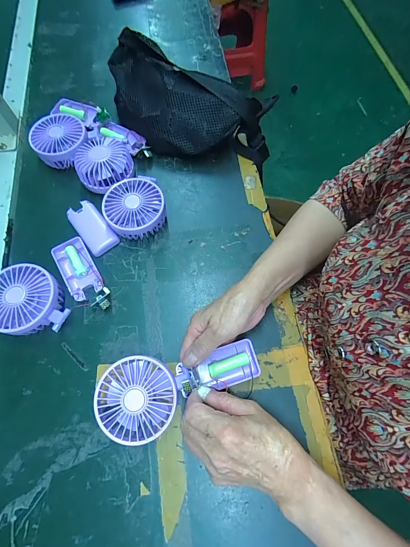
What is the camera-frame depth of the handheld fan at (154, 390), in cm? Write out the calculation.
Edge pixels: (101, 430), (249, 339)
True span across the view ≈ 19.5 cm
Apparent span = sqrt((249 - 101)^2 + (430 - 339)^2) = 174 px
Focal length ≈ 270 px
Depth = focal length * true span / apparent span = 270 * 19.5 / 174 = 30.3 cm
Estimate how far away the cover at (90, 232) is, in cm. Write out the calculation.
Edge pixels: (80, 201), (112, 247)
True span across the view ≈ 8.4 cm
Apparent span = sqrt((112 - 80)^2 + (247 - 201)^2) = 56 px
Depth = focal length * true span / apparent span = 270 * 8.4 / 56 = 40.5 cm
